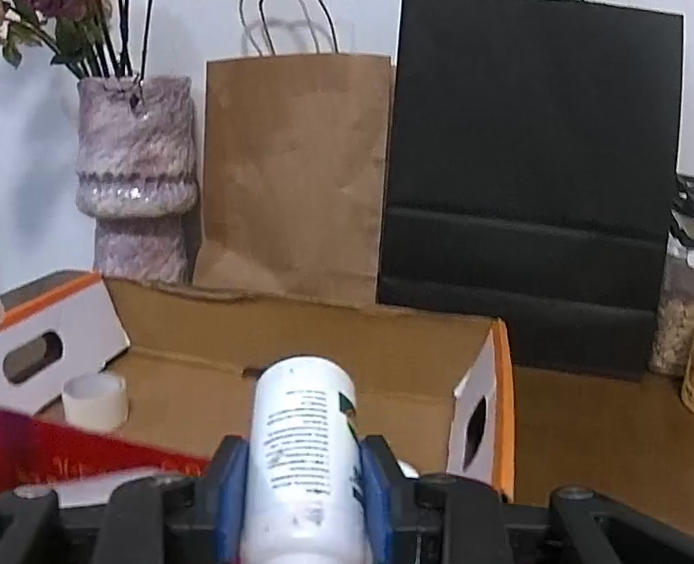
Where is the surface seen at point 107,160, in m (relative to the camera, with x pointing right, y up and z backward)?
(-0.238, 0.123, -0.590)

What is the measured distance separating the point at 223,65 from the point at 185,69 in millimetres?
76

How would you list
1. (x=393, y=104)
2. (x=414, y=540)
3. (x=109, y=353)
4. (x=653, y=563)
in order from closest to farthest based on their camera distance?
(x=653, y=563) → (x=414, y=540) → (x=109, y=353) → (x=393, y=104)

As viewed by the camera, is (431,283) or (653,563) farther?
(431,283)

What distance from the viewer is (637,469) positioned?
37.8 cm

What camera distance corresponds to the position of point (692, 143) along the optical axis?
568mm

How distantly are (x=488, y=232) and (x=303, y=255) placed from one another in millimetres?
186

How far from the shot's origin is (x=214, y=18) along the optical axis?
0.66m

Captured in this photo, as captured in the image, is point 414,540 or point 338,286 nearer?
point 414,540

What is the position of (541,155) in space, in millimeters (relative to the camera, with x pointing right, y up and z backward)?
(165, 107, -508)

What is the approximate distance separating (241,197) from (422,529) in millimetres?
573

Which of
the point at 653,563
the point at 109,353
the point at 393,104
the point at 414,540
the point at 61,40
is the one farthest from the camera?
the point at 61,40

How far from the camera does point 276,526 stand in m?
0.11

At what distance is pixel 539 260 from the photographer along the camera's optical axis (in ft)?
1.73

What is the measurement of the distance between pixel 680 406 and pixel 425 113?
0.33 meters

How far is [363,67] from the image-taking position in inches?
22.91

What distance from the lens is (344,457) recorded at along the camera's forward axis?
0.435 ft

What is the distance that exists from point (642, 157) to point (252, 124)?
379mm

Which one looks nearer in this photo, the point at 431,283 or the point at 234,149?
the point at 431,283

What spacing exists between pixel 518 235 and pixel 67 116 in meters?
0.58

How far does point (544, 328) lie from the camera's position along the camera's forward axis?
21.08 inches

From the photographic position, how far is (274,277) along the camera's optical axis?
631mm

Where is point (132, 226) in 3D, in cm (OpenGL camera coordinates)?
(-22.3, 5.9, -62.5)
